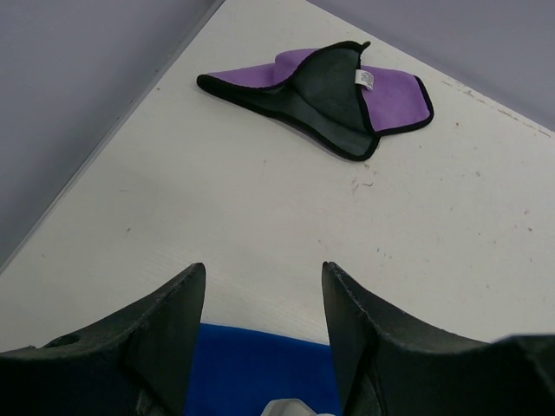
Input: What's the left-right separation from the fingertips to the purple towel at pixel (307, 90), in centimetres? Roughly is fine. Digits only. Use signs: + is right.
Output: 4
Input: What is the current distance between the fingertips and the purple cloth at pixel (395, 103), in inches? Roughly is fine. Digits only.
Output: 17
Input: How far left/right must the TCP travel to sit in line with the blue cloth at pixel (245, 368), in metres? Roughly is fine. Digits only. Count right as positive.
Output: -0.03
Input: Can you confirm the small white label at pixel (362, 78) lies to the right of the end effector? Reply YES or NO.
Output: YES
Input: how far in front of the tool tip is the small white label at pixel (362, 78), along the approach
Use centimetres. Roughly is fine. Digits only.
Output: 39
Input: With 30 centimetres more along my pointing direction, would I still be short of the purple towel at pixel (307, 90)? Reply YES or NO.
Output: YES
